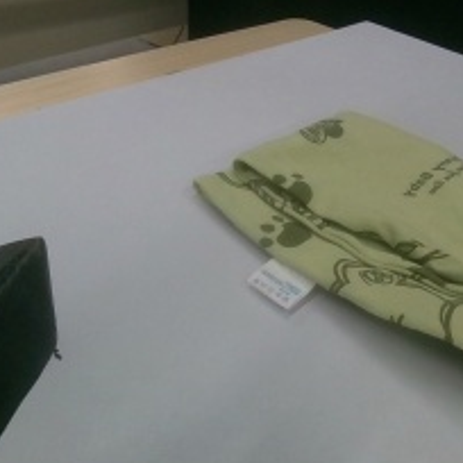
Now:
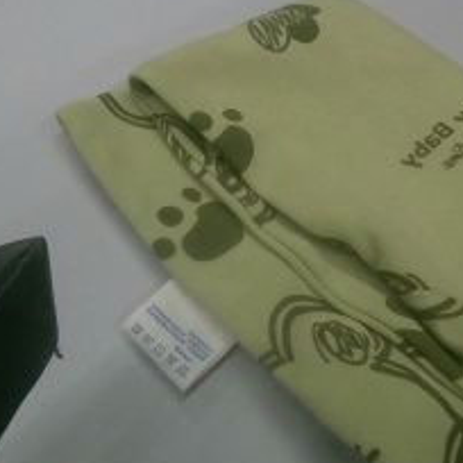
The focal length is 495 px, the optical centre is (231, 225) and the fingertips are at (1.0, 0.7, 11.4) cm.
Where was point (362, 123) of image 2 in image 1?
[376, 176]
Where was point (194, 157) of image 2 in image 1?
[277, 200]
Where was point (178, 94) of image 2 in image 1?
[263, 167]
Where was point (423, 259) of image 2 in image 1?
[421, 236]
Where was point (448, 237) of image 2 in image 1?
[435, 227]
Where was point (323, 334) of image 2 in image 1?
[365, 274]
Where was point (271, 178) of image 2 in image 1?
[324, 206]
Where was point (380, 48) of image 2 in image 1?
[382, 137]
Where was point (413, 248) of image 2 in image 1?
[415, 231]
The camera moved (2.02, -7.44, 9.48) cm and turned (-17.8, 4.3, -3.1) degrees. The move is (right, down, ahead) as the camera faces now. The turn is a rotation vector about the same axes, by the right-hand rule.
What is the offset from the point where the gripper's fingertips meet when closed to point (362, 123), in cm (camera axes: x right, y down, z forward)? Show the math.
Match in image 1: (376, 176)
Lens distortion: small
Corrected for the turn = (376, 176) rotated by (17.8, -4.3, 3.1) degrees = (353, 21)
Parallax in y = 21 - 123 = -102 px
Pixels from centre = 21 - 225 = -204 px
Depth = (focal length * move down - pixels from centre * move ahead) / parallax = (495 * (-7.44) - (-204) * 9.48) / (-102) = (-3682.8 - (-1933.92)) / (-102) = -1748.88 / (-102) = 17.1 cm
Right of the camera = (x - centre x) * depth / focal length = (362 - 231) * 17.1 / 495 = 4.5 cm
Down from the camera = (y - centre y) * depth / focal length = (123 - 225) * 17.1 / 495 = -3.5 cm
Offset = (right, down, depth) - fingertips = (4.5, -3.5, 17.1) - (1.0, 0.7, 11.4) = (3.5, -4.2, 5.7) cm
Would the fingertips close on that exact spot? no
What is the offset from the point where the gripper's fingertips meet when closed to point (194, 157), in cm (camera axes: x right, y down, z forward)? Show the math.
Match in image 1: (277, 200)
Lens distortion: small
Corrected for the turn = (277, 200) rotated by (17.8, -4.3, 3.1) degrees = (247, 40)
Parallax in y = 40 - 157 = -117 px
Pixels from centre = 40 - 225 = -185 px
Depth = (focal length * move down - pixels from centre * move ahead) / parallax = (495 * (-7.44) - (-185) * 9.48) / (-117) = (-3682.8 - (-1753.8)) / (-117) = -1929 / (-117) = 16.5 cm
Right of the camera = (x - centre x) * depth / focal length = (194 - 231) * 16.5 / 495 = -1.2 cm
Down from the camera = (y - centre y) * depth / focal length = (157 - 225) * 16.5 / 495 = -2.3 cm
Offset = (right, down, depth) - fingertips = (-1.2, -2.3, 16.5) - (1.0, 0.7, 11.4) = (-2.2, -3.0, 5.1) cm
Would the fingertips close on that exact spot? no
